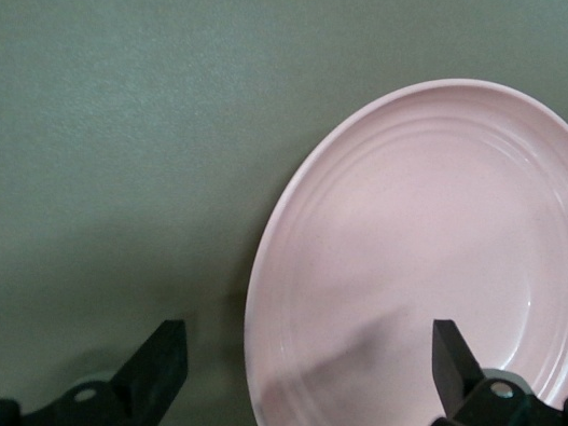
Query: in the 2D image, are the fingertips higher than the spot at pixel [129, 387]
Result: yes
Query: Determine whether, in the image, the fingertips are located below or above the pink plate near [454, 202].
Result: below
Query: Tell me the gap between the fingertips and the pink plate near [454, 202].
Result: 0.093 m
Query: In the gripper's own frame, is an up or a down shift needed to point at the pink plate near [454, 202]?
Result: up
